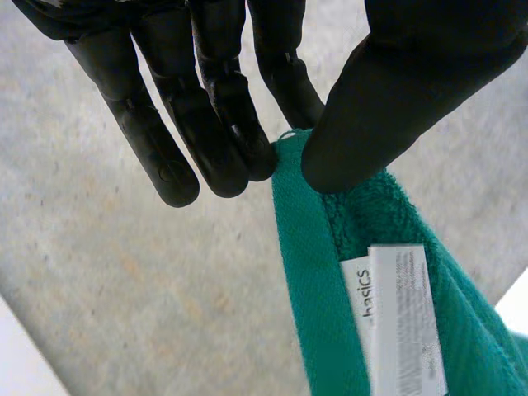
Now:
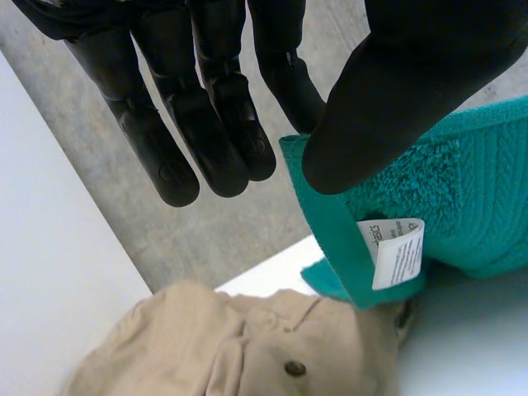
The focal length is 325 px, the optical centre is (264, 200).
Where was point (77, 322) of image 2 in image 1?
out of view
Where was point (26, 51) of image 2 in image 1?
[69, 340]
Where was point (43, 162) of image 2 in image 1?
out of view
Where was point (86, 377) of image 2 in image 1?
out of view
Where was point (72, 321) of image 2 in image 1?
out of view
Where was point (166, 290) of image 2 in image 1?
out of view
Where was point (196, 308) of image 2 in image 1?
out of view
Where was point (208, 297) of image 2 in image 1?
out of view
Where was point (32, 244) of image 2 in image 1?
out of view
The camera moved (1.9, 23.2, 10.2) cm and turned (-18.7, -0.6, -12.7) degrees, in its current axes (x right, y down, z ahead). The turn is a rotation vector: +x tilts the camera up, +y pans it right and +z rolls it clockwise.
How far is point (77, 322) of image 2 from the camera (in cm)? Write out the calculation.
Match in image 1: out of view, so can't triangulate
Depth by eye ~ 38.9 cm
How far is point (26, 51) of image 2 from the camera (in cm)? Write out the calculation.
Match in image 1: (69, 340)
Lens distortion: small
Corrected for the turn = (69, 340) rotated by (18.7, 0.6, 12.7) degrees = (72, 185)
Shift in y = 185 - 51 = 134 px
Pixels from centre = 185 - 200 = -15 px
Depth = (focal length * move down - pixels from centre * move ahead) / shift = (325 * 23.2 - (-15) * 10.2) / 134 = (7540 - (-153)) / 134 = 7693 / 134 = 57.4 cm
